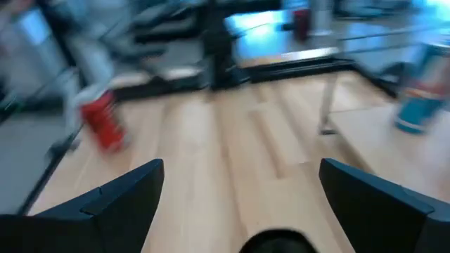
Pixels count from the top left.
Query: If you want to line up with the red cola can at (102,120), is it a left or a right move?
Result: Left.
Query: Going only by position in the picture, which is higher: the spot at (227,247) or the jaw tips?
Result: The jaw tips.
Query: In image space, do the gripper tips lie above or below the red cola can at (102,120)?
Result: Below.
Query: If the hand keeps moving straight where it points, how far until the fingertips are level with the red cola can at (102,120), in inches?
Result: About 11.3 inches.
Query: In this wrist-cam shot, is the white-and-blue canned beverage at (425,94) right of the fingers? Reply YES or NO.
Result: YES.
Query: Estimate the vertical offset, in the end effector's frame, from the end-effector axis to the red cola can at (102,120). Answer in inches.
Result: Down: 2.9 inches.
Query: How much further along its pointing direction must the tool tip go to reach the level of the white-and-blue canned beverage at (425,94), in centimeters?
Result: About 21.2 centimeters.
